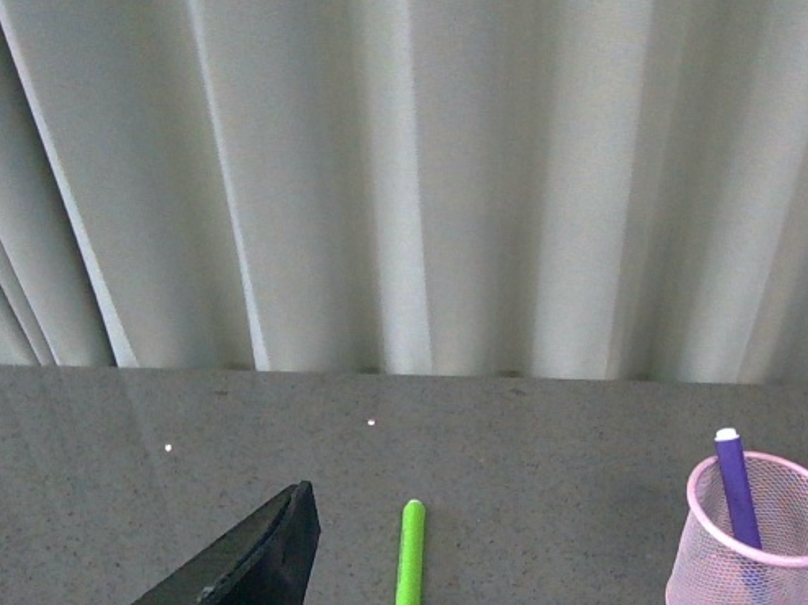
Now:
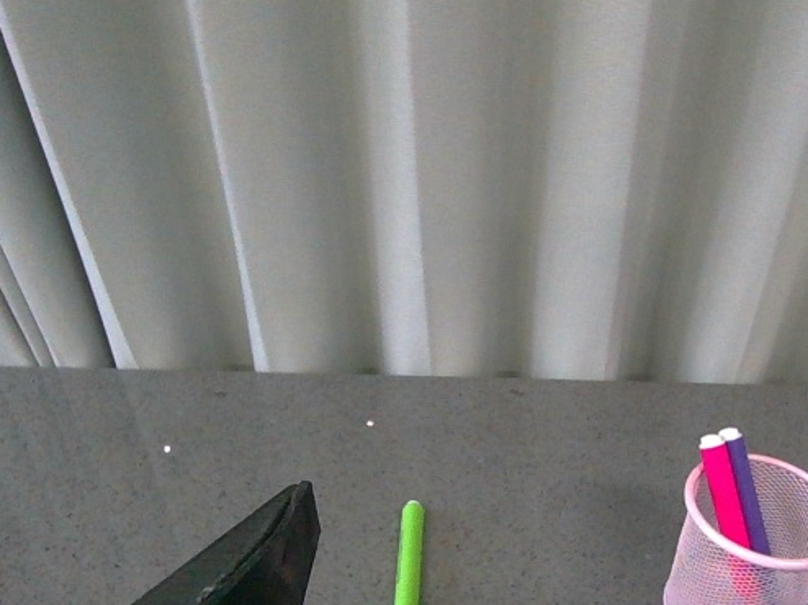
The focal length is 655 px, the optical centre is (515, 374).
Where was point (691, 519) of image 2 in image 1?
[693, 517]
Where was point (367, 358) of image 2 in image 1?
[368, 358]
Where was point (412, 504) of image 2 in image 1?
[414, 503]
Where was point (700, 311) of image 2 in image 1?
[702, 310]
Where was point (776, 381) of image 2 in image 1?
[777, 381]
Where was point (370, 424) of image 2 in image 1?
[371, 423]
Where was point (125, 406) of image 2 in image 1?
[126, 404]
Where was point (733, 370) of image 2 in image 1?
[734, 369]
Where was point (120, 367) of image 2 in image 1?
[121, 365]
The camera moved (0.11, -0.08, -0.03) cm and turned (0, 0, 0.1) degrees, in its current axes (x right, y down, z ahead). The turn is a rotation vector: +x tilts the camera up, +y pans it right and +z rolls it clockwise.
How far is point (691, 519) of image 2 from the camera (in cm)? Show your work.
Match in image 1: (693, 517)
Lens distortion: small
Without the rotation = (693, 517) rotated by (0, 0, -0.1) degrees = (693, 517)
Parallax in x = 693 - 691 = 2 px, too small to triangulate
Estimated depth ≈ 37.4 cm
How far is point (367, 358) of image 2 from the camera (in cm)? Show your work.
Match in image 1: (368, 358)
Lens distortion: small
Without the rotation = (368, 358) rotated by (0, 0, -0.1) degrees = (368, 358)
Parallax in x = 368 - 367 = 1 px, too small to triangulate
Estimated depth ≈ 68.8 cm
